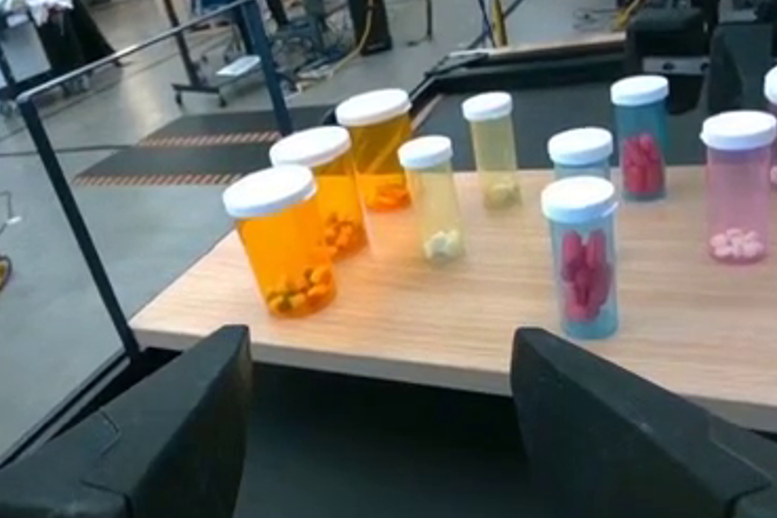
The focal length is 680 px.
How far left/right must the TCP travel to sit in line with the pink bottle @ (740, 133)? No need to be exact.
Right by 0.15 m.
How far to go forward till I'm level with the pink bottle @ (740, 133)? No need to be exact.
0.17 m.
